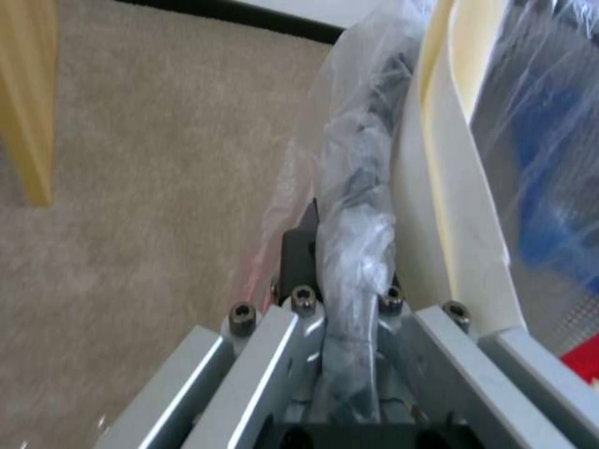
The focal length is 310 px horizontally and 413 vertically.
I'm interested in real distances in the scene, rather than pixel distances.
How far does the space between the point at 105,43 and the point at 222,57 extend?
0.857 ft

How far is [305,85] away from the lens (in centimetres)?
85.6

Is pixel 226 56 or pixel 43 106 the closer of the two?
pixel 43 106

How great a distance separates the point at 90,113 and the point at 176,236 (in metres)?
0.254

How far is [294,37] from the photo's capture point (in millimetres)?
923

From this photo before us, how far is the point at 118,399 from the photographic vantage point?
41.8 centimetres

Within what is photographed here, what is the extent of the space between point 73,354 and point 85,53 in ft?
1.571

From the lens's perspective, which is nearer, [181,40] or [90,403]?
[90,403]

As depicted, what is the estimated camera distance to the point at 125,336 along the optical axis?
45.3 cm

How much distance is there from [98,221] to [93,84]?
24.9 centimetres

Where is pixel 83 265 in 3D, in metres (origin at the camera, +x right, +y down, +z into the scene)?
(-0.334, 0.048, 0.470)

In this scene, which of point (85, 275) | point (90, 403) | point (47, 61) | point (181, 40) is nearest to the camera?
point (90, 403)

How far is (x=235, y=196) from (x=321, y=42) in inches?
21.34

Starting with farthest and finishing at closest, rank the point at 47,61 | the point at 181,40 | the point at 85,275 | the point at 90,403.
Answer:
the point at 181,40 > the point at 47,61 > the point at 85,275 > the point at 90,403

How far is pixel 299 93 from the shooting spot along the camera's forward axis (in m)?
0.837

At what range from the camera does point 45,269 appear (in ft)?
1.469

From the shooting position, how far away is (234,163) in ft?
2.206

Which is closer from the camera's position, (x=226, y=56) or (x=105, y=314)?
(x=105, y=314)

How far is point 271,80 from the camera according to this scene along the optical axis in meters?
0.823

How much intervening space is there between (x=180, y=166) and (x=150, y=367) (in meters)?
0.298

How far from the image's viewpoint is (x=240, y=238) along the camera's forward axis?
1.964ft

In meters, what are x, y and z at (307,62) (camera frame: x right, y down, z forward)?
(0.025, -0.361, 0.907)

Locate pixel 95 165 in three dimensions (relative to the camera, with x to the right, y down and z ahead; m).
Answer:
(-0.365, -0.079, 0.545)
